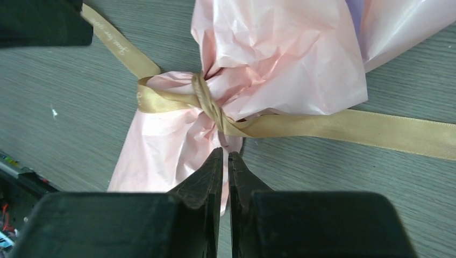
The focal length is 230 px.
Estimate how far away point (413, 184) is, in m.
0.173
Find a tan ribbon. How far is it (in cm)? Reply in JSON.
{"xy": [423, 137], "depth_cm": 16.9}
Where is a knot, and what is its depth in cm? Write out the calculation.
Location: (211, 108)
Edges: (193, 75), (224, 130)
Apparent span = sqrt((224 - 193)**2 + (130 - 75)**2) = 63 px
Physical span ~ 4.9 cm
Distance from the camera = focal length * physical span / apparent span = 230 * 4.9 / 63 = 17.9 cm
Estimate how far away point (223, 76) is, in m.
0.170
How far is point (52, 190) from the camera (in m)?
0.335
